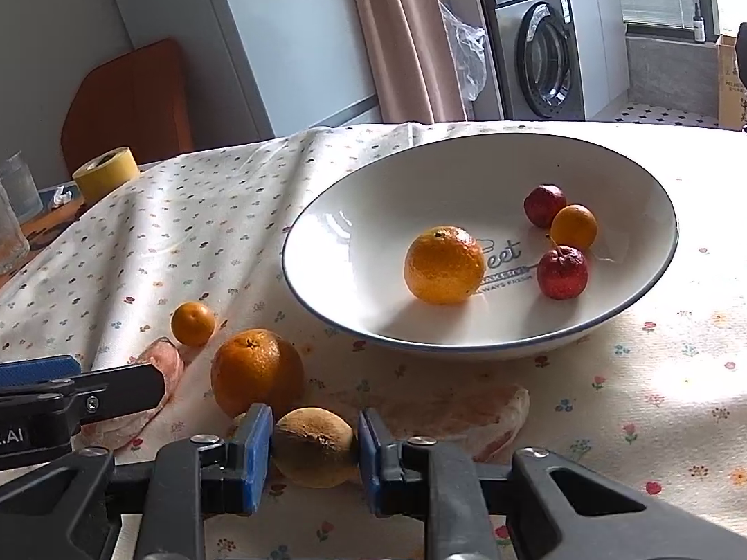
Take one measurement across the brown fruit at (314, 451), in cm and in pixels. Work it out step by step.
True size ≈ 2.0 cm
Endpoints: (314, 407), (314, 488)
Size in pixels = 488 − 407 = 81 px
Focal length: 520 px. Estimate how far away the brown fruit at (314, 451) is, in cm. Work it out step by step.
Depth = focal length × true size ÷ size in pixels = 520 × 2.0 ÷ 81 = 12.8 cm
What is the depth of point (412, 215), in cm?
31.7
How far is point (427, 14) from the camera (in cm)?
113.2
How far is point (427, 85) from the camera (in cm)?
120.2
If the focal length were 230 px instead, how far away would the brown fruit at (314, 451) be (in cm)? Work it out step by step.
Depth = focal length × true size ÷ size in pixels = 230 × 2.0 ÷ 81 = 5.7 cm
